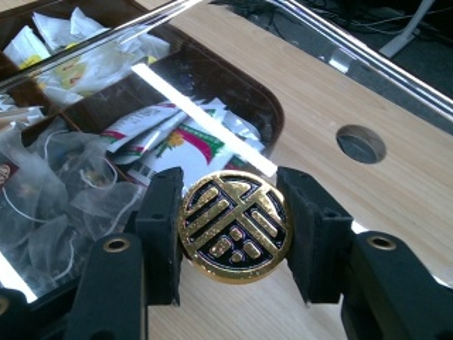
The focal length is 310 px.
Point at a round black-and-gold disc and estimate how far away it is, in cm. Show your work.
Position in the image: (234, 227)
Edge pixels: (216, 173), (252, 281)
Span in the image = sqrt((252 - 216)^2 + (281 - 173)^2) = 114 px
Actual span ≈ 3.2 cm
Depth = focal length * actual span / span in the image = 310 * 3.2 / 114 = 8.7 cm
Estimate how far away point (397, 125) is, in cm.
32.3
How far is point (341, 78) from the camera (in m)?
0.36
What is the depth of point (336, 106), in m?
0.33
